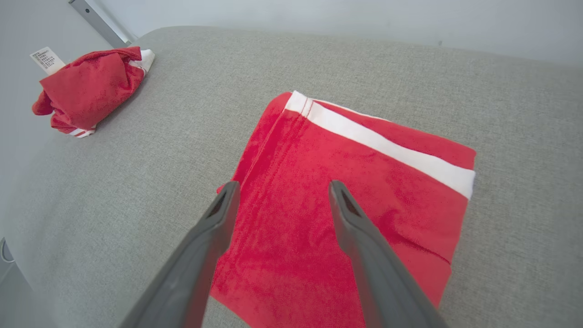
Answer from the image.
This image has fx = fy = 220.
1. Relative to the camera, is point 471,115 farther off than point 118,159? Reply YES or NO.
NO
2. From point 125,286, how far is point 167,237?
That's roughly 6.1 cm.
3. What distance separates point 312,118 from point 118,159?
Just about 25.0 cm.
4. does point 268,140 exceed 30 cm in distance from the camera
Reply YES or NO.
NO
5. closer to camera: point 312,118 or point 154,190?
Point 312,118 is the nearer one.
